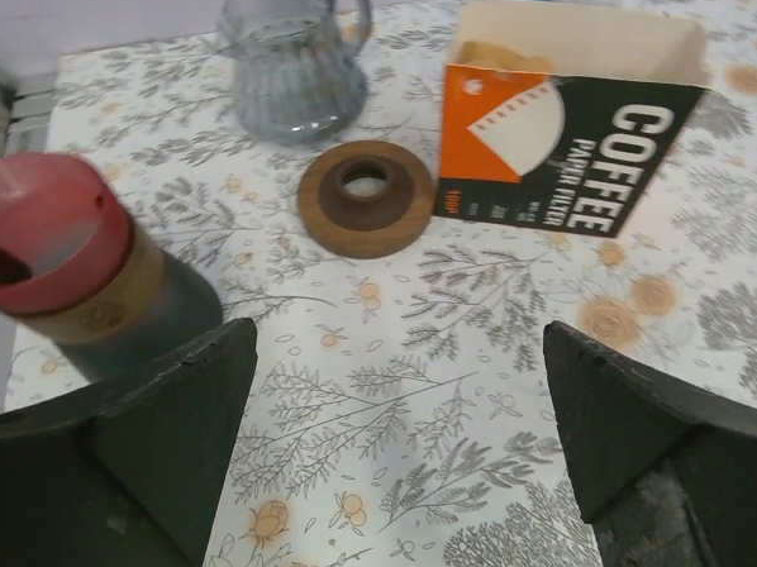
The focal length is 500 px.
What left-right shift would put the TCP in line with the box near (569, 99)? Use a full sentence.
The side offset from the fingertips to the box near (569, 99) works out to 8.8 cm right.
I need the approach-axis distance from the fingertips to the box near (569, 99). Use a full sentence.
In the gripper's forward direction, the gap from the tips to the box near (569, 99) measures 15.5 cm.
